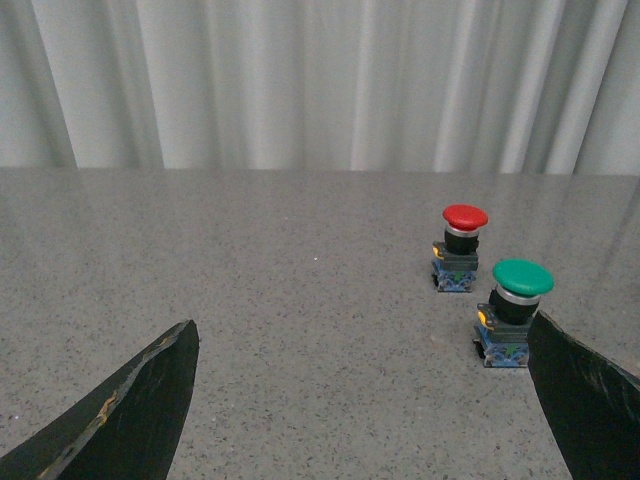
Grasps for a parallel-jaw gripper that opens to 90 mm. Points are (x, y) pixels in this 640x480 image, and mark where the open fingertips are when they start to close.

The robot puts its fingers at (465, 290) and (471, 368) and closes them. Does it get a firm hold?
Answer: No

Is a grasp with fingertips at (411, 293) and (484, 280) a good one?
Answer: No

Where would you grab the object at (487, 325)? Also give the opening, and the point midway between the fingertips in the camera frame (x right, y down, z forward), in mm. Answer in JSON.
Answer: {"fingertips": [[469, 295], [559, 322]], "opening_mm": 60, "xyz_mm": [138, 44, 283]}

